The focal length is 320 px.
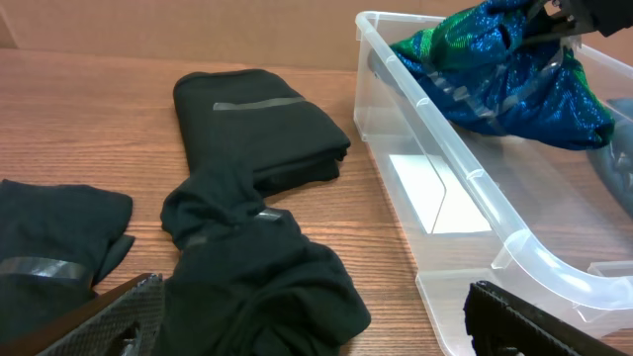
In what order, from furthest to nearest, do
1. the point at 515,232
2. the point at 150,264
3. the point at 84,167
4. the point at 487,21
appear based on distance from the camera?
1. the point at 84,167
2. the point at 487,21
3. the point at 150,264
4. the point at 515,232

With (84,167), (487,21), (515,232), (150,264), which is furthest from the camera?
(84,167)

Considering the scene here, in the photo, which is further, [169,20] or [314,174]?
[169,20]

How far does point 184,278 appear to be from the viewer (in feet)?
0.635

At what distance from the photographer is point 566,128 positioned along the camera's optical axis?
31.4 cm

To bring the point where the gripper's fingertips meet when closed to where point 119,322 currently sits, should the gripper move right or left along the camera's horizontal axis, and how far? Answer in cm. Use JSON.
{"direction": "left", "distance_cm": 4.5}

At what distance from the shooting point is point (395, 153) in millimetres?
323

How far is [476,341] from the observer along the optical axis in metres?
0.090

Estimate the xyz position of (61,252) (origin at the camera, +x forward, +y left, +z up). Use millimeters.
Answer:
(226, 183, -52)

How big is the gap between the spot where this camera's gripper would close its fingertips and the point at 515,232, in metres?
0.093

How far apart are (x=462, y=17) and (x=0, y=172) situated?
1.586 feet

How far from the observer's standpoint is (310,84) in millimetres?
535

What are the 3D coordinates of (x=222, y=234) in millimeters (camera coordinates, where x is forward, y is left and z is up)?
(248, 74, -43)

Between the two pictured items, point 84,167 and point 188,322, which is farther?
point 84,167

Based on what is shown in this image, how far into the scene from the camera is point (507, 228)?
13.7cm

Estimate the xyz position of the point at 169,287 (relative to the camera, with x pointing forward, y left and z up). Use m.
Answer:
(0.190, 0.088, -0.064)

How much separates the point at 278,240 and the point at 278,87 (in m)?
0.264

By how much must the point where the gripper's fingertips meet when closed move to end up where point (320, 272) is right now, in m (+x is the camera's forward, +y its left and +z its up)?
(0.109, -0.003, -0.025)

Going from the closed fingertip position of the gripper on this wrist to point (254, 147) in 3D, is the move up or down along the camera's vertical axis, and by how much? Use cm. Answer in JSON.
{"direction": "up", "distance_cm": 6.4}

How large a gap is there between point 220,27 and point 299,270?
1.567 ft

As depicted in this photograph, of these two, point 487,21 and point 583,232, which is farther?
point 583,232

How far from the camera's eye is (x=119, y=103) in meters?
0.434

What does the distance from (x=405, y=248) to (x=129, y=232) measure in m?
0.248

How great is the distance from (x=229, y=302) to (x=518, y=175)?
381mm

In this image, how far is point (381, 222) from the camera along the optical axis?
321 millimetres

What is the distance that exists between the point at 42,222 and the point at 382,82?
316 millimetres

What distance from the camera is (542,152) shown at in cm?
45.1
